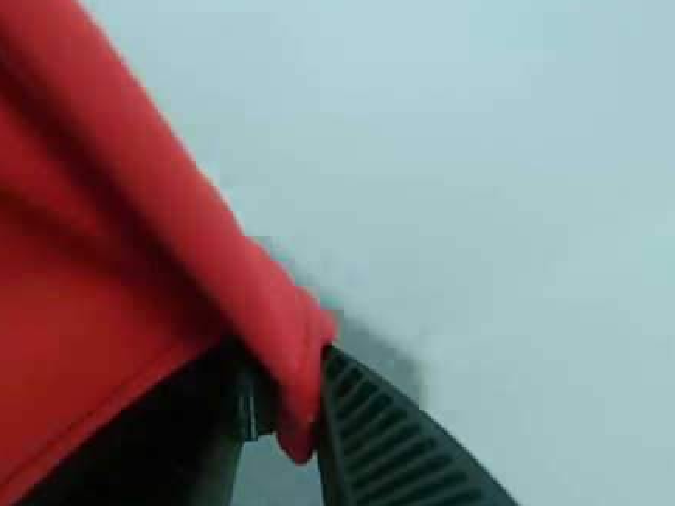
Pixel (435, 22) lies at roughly 54.1cm from the camera.
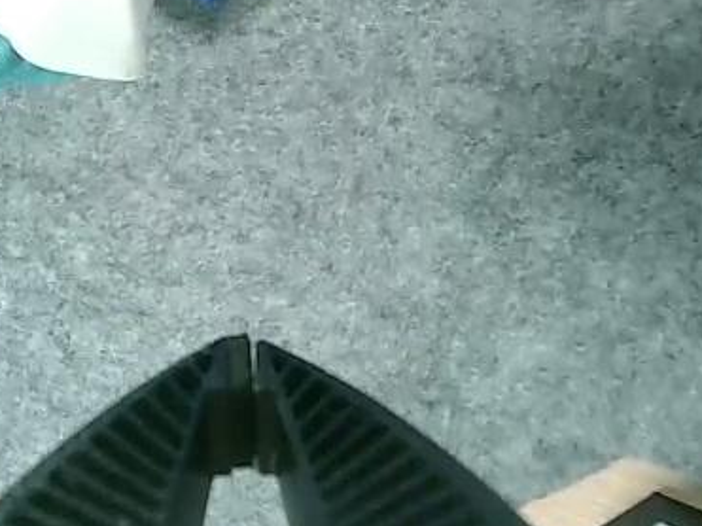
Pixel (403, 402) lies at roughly 22.8cm from the camera.
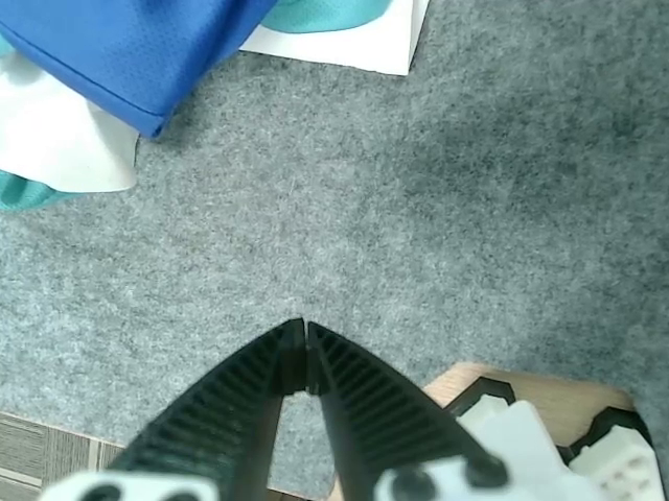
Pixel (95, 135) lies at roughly 14.3cm from the camera.
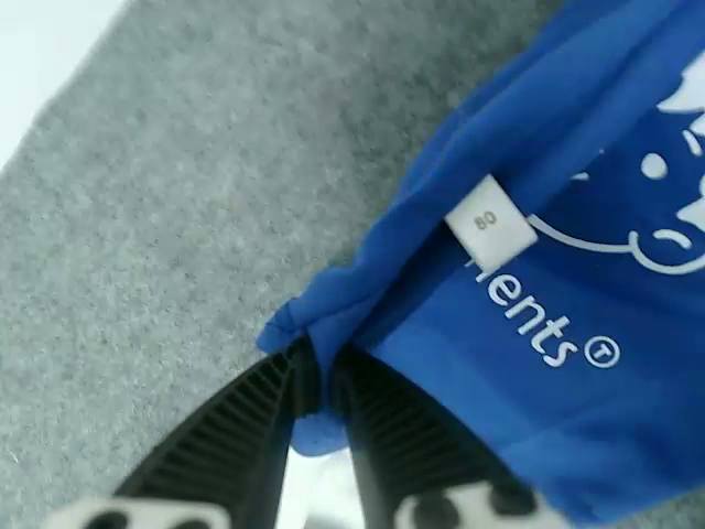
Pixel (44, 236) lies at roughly 29.7cm from the camera.
